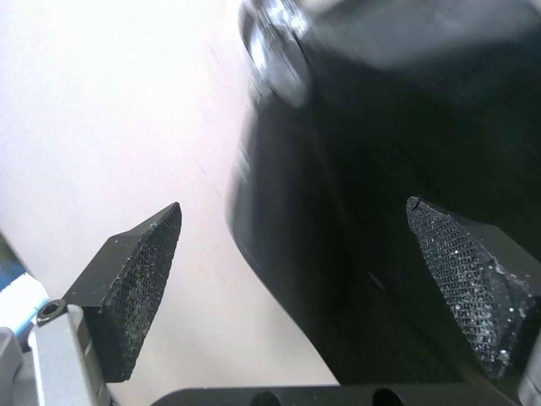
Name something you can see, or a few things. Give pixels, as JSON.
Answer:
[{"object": "clip", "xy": [278, 51]}]

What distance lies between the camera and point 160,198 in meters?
0.559
